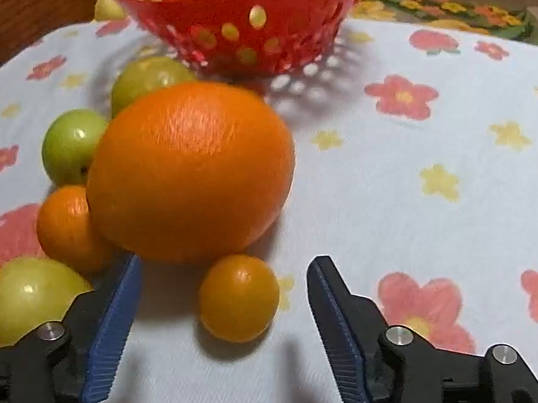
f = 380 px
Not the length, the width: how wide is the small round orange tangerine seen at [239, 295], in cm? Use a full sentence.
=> Edge to edge, the small round orange tangerine seen at [239, 295] spans 3.2 cm.
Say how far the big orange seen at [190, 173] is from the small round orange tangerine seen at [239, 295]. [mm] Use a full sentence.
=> Between the big orange seen at [190, 173] and the small round orange tangerine seen at [239, 295], the distance is 48 mm.
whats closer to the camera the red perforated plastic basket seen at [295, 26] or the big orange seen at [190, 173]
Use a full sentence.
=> Depth-wise, of the red perforated plastic basket seen at [295, 26] and the big orange seen at [190, 173], the nearer is the big orange.
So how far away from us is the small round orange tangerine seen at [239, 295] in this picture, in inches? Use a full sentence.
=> Seen from the camera, the small round orange tangerine seen at [239, 295] lies at a depth of 5.2 in.
